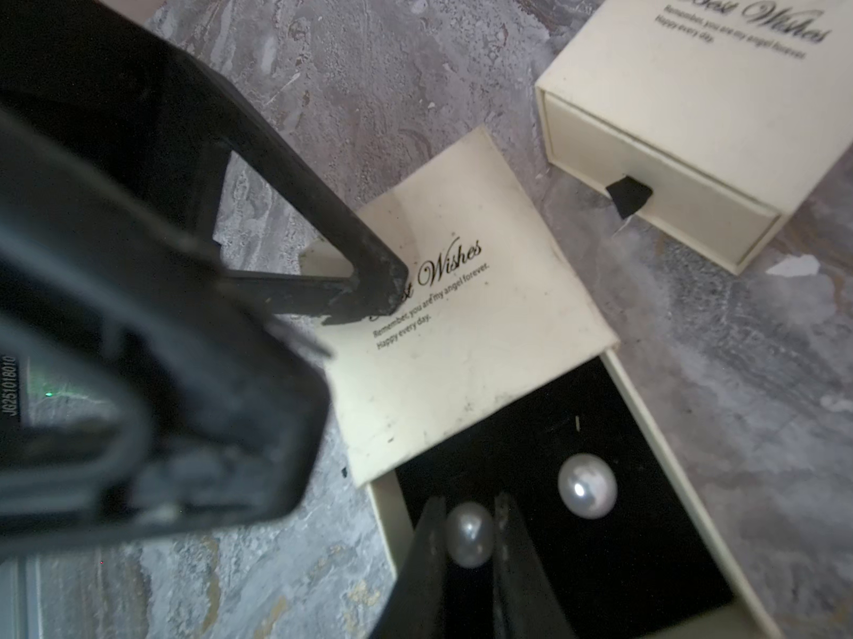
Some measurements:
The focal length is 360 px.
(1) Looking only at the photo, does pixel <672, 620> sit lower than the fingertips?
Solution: Yes.
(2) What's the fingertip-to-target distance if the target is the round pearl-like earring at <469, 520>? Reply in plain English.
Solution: approx 0.4 inches
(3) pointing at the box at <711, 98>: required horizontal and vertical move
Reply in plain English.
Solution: 2.5 inches to the right and 3.7 inches up to line up with the box at <711, 98>.
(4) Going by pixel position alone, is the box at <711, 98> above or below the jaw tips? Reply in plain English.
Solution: The box at <711, 98> appears above the jaw tips in the image.
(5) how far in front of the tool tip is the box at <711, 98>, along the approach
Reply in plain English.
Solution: Approx. 1.8 inches.
